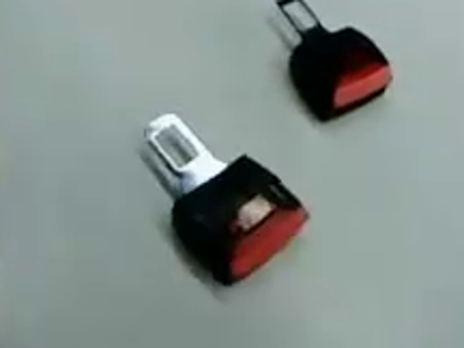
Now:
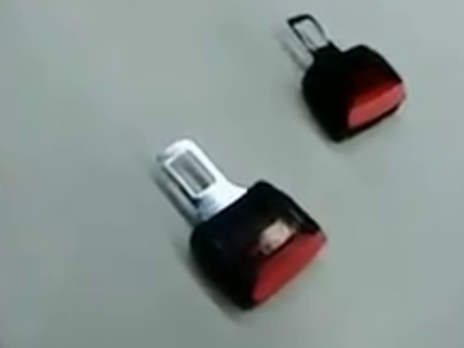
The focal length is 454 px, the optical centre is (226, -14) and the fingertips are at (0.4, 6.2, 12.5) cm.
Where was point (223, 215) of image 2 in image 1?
[204, 188]
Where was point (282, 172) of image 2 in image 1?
[265, 148]
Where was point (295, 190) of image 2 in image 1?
[277, 166]
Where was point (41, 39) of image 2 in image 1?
[36, 17]
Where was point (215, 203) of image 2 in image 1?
[197, 176]
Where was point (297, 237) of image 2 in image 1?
[278, 212]
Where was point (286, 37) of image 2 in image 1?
[275, 18]
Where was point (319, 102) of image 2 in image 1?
[305, 82]
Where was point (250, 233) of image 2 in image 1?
[231, 207]
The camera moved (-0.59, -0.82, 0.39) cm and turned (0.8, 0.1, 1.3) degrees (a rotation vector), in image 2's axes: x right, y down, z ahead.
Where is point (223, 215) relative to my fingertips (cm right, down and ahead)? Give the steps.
In image 1: (204, 188)
Lens distortion: too large to triangulate
Estimated depth ≈ 18.4 cm
Right of the camera ≈ -0.1 cm
Down from the camera ≈ 10.2 cm
From the fingertips = (right, down, depth) − fingertips = (-0.1, 10.2, 18.4) − (0.4, 6.2, 12.5) = (-0.5, 4.0, 5.9) cm
Would closing now pinch that exact spot? no
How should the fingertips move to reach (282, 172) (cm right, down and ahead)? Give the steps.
In image 1: (265, 148)
Lens distortion: too large to triangulate
Estimated depth ≈ 22.7 cm
Right of the camera ≈ 3.0 cm
Down from the camera ≈ 10.0 cm
From the fingertips = (right, down, depth) − fingertips = (3.0, 10.0, 22.7) − (0.4, 6.2, 12.5) = (2.6, 3.8, 10.2) cm
Would closing now pinch that exact spot? no
